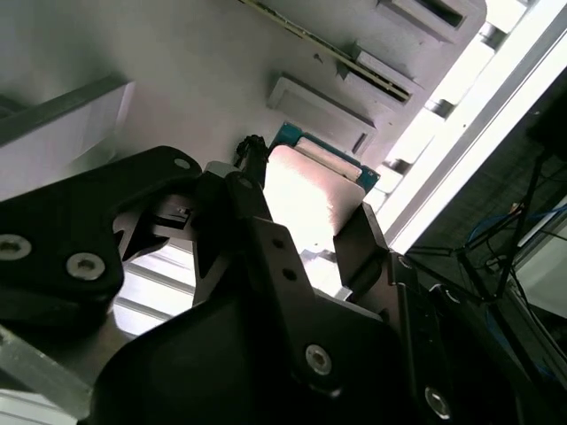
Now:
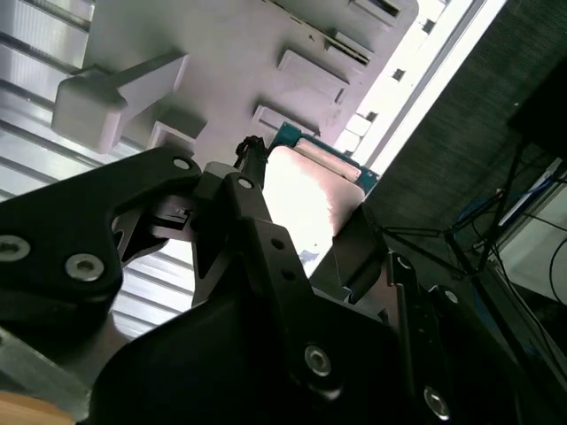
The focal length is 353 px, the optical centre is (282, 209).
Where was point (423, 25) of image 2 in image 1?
[486, 36]
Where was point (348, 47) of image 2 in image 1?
[377, 75]
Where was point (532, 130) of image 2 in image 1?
[553, 141]
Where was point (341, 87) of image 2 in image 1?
[362, 131]
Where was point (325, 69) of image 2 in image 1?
[338, 104]
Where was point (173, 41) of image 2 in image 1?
[109, 62]
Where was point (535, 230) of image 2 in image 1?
[556, 249]
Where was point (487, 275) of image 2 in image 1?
[505, 300]
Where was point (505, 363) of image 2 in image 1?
on the gripper
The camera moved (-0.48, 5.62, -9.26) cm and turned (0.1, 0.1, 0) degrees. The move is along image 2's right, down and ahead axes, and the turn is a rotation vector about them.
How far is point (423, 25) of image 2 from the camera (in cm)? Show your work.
Match in image 1: (486, 36)
Lens distortion: small
With the camera's turn undone = (486, 36) rotated by (-0.1, -0.1, 0) degrees = (485, 37)
Disparity in x = 485 - 423 = 62 px
Pixels from centre = 485 - 282 = 203 px
Depth = (focal length × move right - pixels from centre × move ahead) / disparity = (353 × (-0.48) - 203 × (-9.26)) / 62 = (-169.44 - (-1879.78)) / 62 = 1710.34 / 62 = 27.6 cm
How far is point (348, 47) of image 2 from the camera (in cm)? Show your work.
Match in image 1: (377, 75)
Lens distortion: small
With the camera's turn undone = (377, 75) rotated by (-0.1, -0.1, 0) degrees = (376, 76)
Disparity in y = 76 - 47 = 29 px
Pixels from centre = 76 - 209 = -133 px
Depth = (focal length × move down - pixels from centre × move ahead) / disparity = (353 × 5.62 - (-133) × (-9.26)) / 29 = (1983.86 - 1231.58) / 29 = 752.28 / 29 = 25.9 cm
